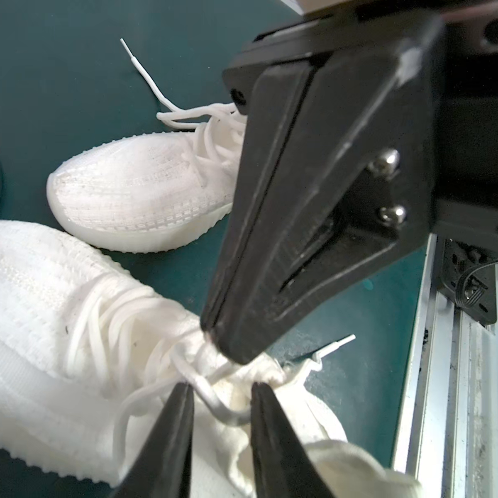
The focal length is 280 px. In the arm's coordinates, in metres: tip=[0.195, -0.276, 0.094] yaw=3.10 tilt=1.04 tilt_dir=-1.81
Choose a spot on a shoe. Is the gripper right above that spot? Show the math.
Shoe: at (57, 345)
Where the gripper would land: (217, 400)
Gap right in the image ≈ -0.065 m
Gap up in the image ≈ 0.022 m
Image right, in the arm's axes = (cos(yaw), sin(yaw)) = (cos(3.10), sin(3.10)) = (-0.999, 0.042)
Image up, in the arm's axes = (-sin(yaw), cos(yaw)) = (-0.042, -0.999)
Move = gap right · image right + gap up · image up = -0.065 · (-0.999, 0.042) + 0.022 · (-0.042, -0.999) = (0.064, -0.025) m
New position = tip + move = (0.195, -0.276) + (0.064, -0.025) = (0.259, -0.301) m
Distance to move = √(0.064² + (-0.025)²) = 0.069 m
Lined up (within 0.02 m)? 0.069 ≥ 0.02, so no
